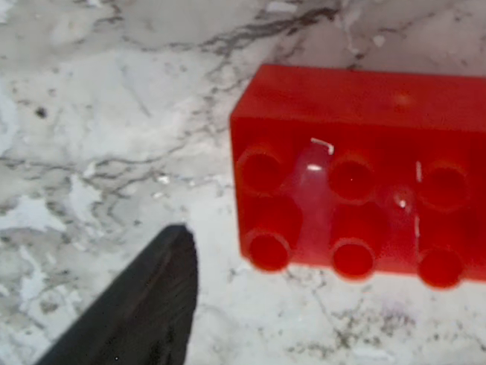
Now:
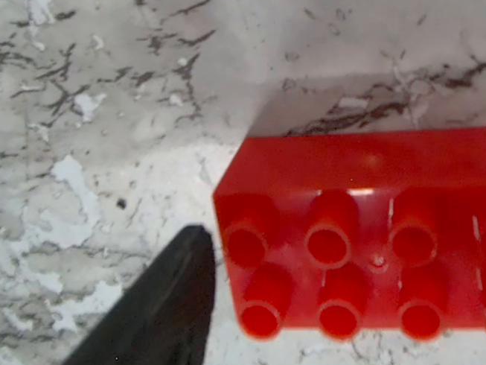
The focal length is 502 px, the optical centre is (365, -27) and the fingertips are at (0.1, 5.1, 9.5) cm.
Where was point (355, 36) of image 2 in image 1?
out of view
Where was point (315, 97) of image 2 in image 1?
[241, 0]
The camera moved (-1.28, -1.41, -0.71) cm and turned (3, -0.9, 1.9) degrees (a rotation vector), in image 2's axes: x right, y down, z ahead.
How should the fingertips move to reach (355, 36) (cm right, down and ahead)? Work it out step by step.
Same point in image 1: out of view, so can't triangulate
Depth by eye ≈ 10.7 cm
Right of the camera = (x - centre x) * depth / focal length = (355 - 365) * 10.7 / 502 = -0.2 cm
Down from the camera = (y - centre y) * depth / focal length = (36 - (-27)) * 10.7 / 502 = 1.3 cm
Offset = (right, down, depth) - fingertips = (-0.2, 1.3, 10.7) - (0.1, 5.1, 9.5) = (-0.3, -3.8, 1.2) cm
Would closing now pinch that exact spot? no
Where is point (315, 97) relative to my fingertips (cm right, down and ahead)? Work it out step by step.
Same point in image 1: (241, 0)
Lens distortion: small, but non-square pixels can throw off triangulation
Depth by eye ≈ 11.2 cm
Right of the camera ≈ -1.1 cm
Down from the camera ≈ 2.6 cm
Offset = (right, down, depth) - fingertips = (-1.1, 2.6, 11.2) - (0.1, 5.1, 9.5) = (-1.2, -2.5, 1.7) cm
Would closing now pinch that exact spot? no
